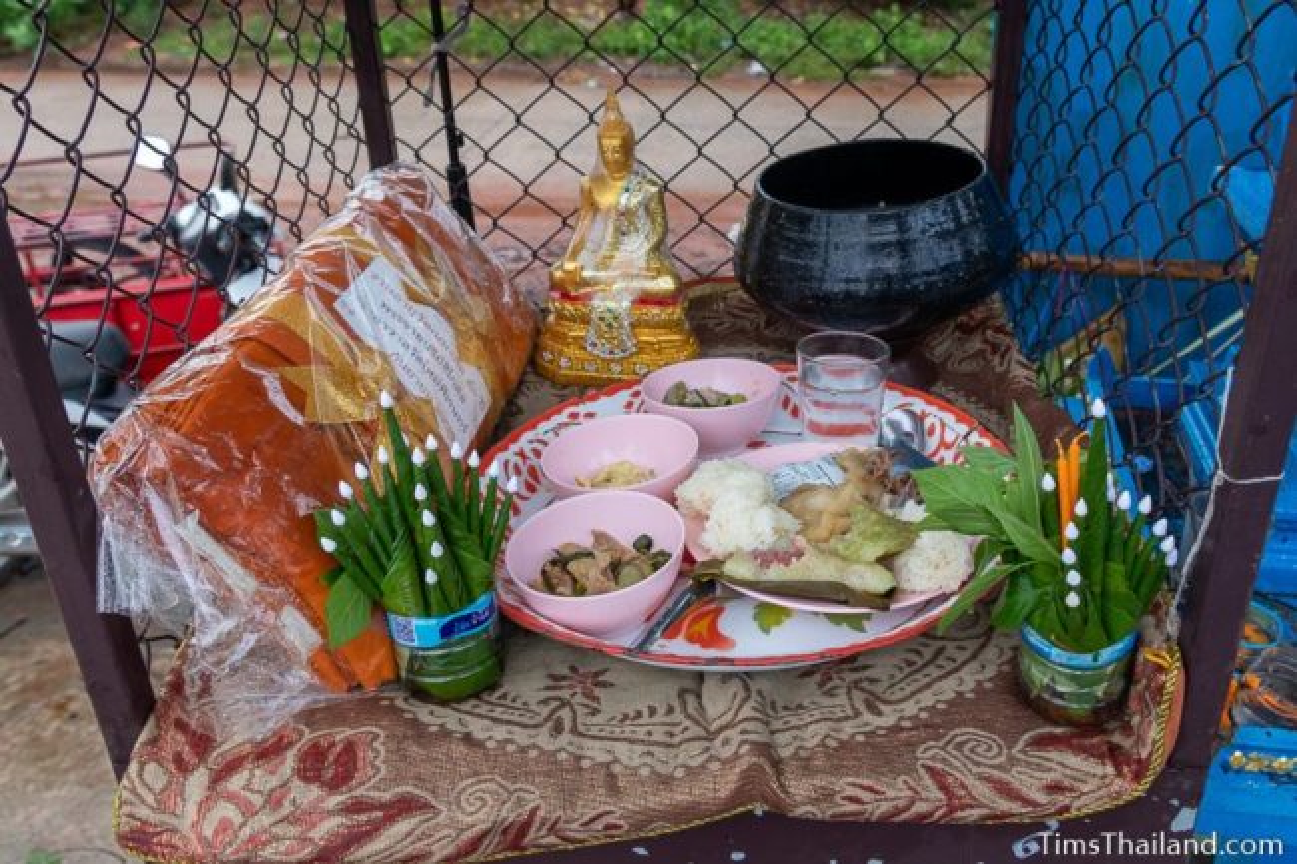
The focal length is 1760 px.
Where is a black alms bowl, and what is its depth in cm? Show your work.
Position in the image: (874, 236)
Edges: (737, 248), (1012, 228)
Apparent span = √((1012 − 737)² + (248 − 228)²) = 276 px
Real span ≈ 23.4 cm
Distance = focal length × real span ÷ apparent span = 1760 × 23.4 ÷ 276 = 149.2 cm
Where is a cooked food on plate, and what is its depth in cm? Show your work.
Position in the image: (823, 529)
Edges: (677, 501), (970, 555)
Apparent span = √((970 − 677)² + (555 − 501)²) = 298 px
Real span ≈ 21.7 cm
Distance = focal length × real span ÷ apparent span = 1760 × 21.7 ÷ 298 = 128.2 cm
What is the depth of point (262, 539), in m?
1.184
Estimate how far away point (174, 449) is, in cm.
116.3
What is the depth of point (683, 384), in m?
1.515
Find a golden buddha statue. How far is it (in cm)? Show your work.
Position in the image: (615, 276)
Edges: (607, 382), (615, 96)
Apparent span = √((615 − 607)² + (382 − 96)²) = 286 px
Real span ≈ 26.6 cm
Distance = focal length × real span ÷ apparent span = 1760 × 26.6 ÷ 286 = 163.7 cm
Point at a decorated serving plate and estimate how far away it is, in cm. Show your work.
Position in the image: (727, 609)
Edges: (515, 521), (950, 597)
Apparent span = √((950 − 515)² + (597 − 521)²) = 442 px
Real span ≈ 31.7 cm
Distance = focal length × real span ÷ apparent span = 1760 × 31.7 ÷ 442 = 126.2 cm
